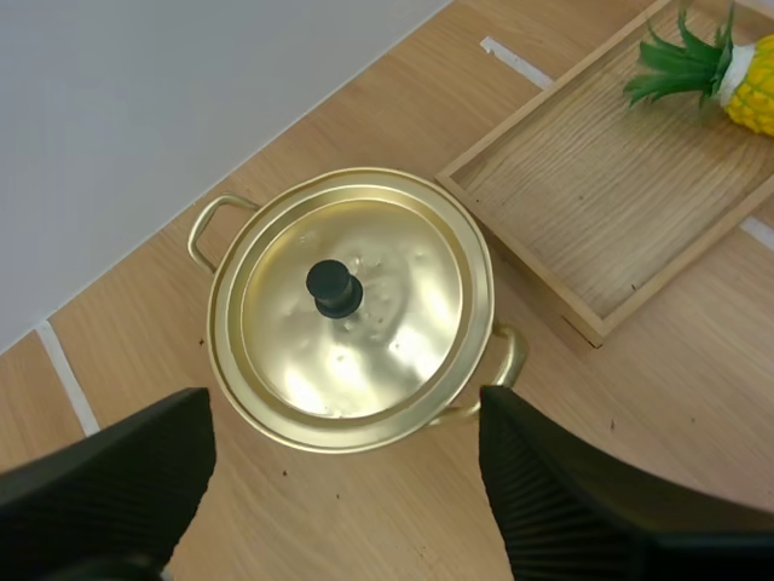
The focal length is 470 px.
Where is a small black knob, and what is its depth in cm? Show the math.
Location: (334, 288)
Endpoints: (321, 261), (348, 314)
Size in pixels = √((348 − 321)² + (314 − 261)²) = 59 px
Real size ≈ 3.3 cm
Distance = focal length × real size ÷ size in pixels = 470 × 3.3 ÷ 59 = 26.3 cm
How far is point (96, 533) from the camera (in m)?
0.076
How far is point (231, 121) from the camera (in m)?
0.373
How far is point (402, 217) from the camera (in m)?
0.281
